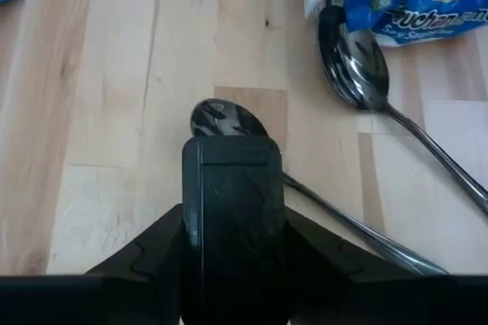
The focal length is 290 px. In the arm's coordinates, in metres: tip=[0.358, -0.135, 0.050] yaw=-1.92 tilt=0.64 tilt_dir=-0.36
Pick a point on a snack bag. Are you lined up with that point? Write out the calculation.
Snack bag: at (406, 22)
Spot straight below the gripper: (231, 216)
Offset right in the picture ≈ 0.105 m
Offset up in the picture ≈ 0.114 m
Picture right, in the arm's axes = (cos(yaw), sin(yaw)) = (cos(-1.92), sin(-1.92)) = (-0.342, -0.940)
Picture up, in the arm's axes = (-sin(yaw), cos(yaw)) = (0.940, -0.342)
Move = offset right × picture right + offset up × picture up = 0.105 × (-0.342, -0.940) + 0.114 × (0.940, -0.342) = (0.071, -0.138) m
Target = tip + move = (0.358, -0.135) + (0.071, -0.138) = (0.429, -0.273) m
Distance to move = √(0.071² + (-0.138)²) = 0.155 m
Lined up (within 0.02 m)? 0.155 ≥ 0.02, so no
